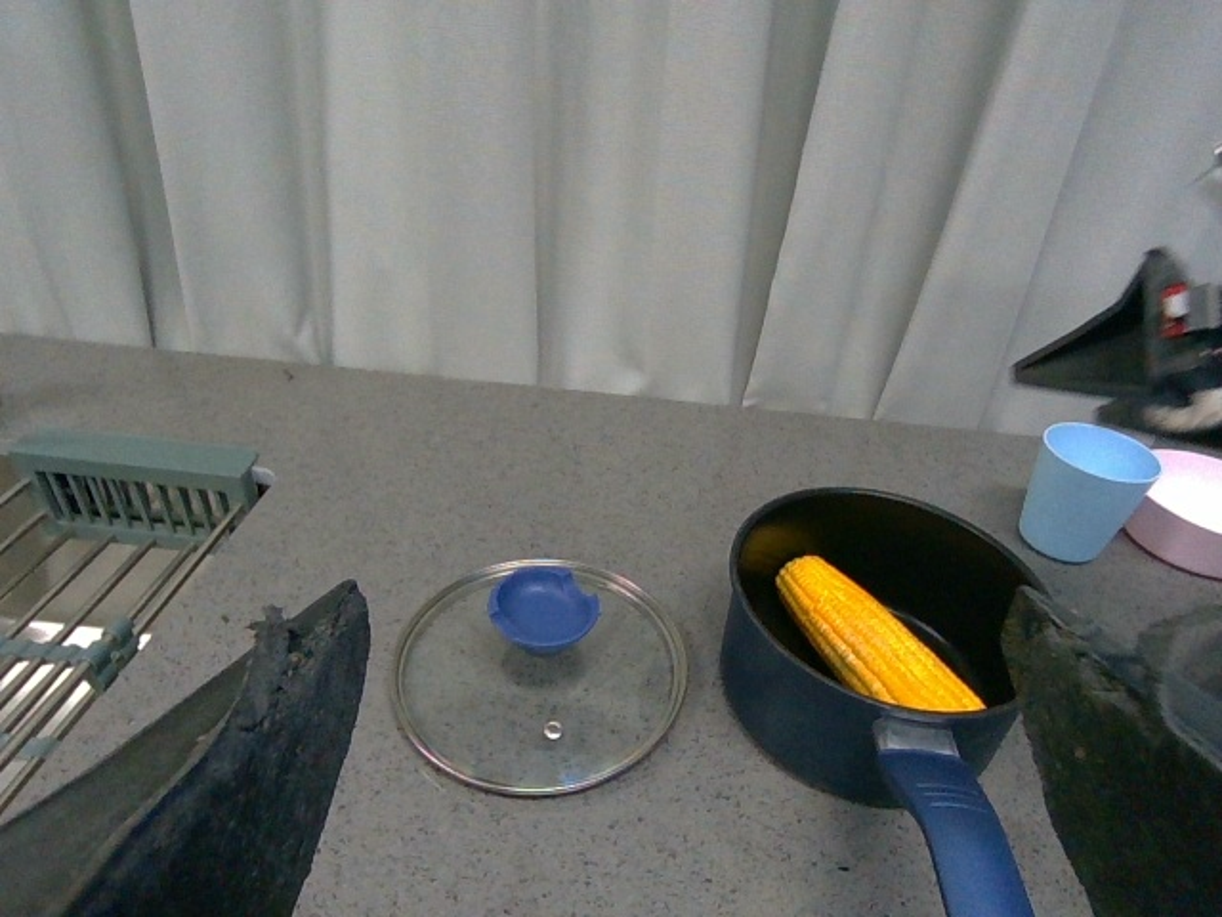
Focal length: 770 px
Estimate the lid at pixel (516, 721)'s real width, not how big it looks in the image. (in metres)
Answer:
0.166
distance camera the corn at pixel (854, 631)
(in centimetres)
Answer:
40.5
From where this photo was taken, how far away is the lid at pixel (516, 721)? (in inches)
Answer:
16.3
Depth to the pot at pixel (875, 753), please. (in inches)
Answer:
13.1
